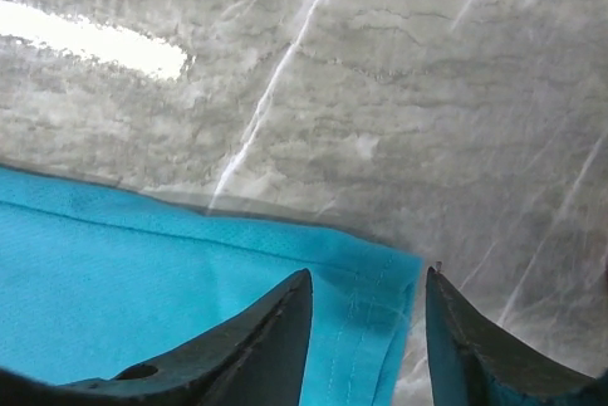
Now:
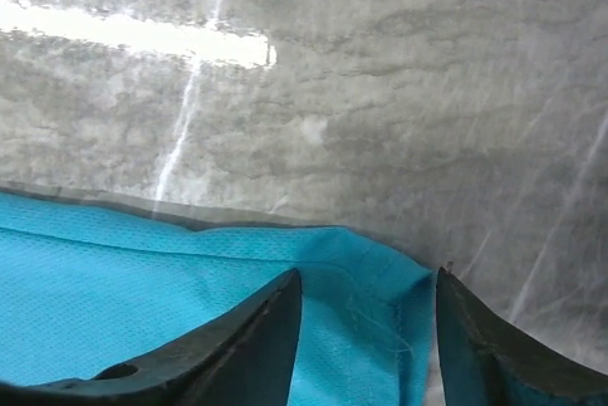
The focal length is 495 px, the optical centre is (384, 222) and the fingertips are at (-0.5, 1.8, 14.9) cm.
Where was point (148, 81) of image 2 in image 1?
[227, 89]
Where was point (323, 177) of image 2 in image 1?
[367, 187]
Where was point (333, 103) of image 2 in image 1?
[385, 126]
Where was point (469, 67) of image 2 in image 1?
[495, 108]
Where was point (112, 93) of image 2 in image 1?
[190, 96]
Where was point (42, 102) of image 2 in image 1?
[120, 97]
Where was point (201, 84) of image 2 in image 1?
[275, 98]
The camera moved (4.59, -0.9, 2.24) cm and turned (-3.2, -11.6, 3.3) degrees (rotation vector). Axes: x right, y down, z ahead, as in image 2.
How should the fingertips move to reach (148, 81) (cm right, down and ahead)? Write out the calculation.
Match in image 1: (227, 89)
Lens distortion: small
Without the rotation = (227, 89) rotated by (3.2, 11.6, -3.3) degrees = (323, 72)
Parallax in x = 323 - 148 = 175 px
Pixels from centre = 323 - 384 = -61 px
Depth = (focal length × move right - pixels from centre × move ahead) / parallax = (495 × 4.59 - (-61) × 2.24) / 175 = (2272.05 - (-136.64)) / 175 = 2408.69 / 175 = 13.8 cm
Right of the camera = (x - centre x) × depth / focal length = (148 - 384) × 13.8 / 495 = -6.6 cm
Down from the camera = (y - centre y) × depth / focal length = (81 - 222) × 13.8 / 495 = -3.9 cm
From the fingertips = (right, down, depth) - fingertips = (-6.6, -3.9, 13.8) - (-0.5, 1.8, 14.9) = (-6.1, -5.7, -1.1) cm
Between the fingers? no
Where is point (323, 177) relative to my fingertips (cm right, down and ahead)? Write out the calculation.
Match in image 1: (367, 187)
Lens distortion: small
Without the rotation = (367, 187) rotated by (3.2, 11.6, -3.3) degrees = (465, 156)
Parallax in x = 465 - 323 = 142 px
Pixels from centre = 465 - 384 = 81 px
Depth = (focal length × move right - pixels from centre × move ahead) / parallax = (495 × 4.59 - 81 × 2.24) / 142 = (2272.05 - 181.44) / 142 = 2090.61 / 142 = 14.7 cm
Right of the camera = (x - centre x) × depth / focal length = (323 - 384) × 14.7 / 495 = -1.8 cm
Down from the camera = (y - centre y) × depth / focal length = (177 - 222) × 14.7 / 495 = -1.3 cm
From the fingertips = (right, down, depth) - fingertips = (-1.8, -1.3, 14.7) - (-0.5, 1.8, 14.9) = (-1.3, -3.1, -0.2) cm
Between the fingers? no
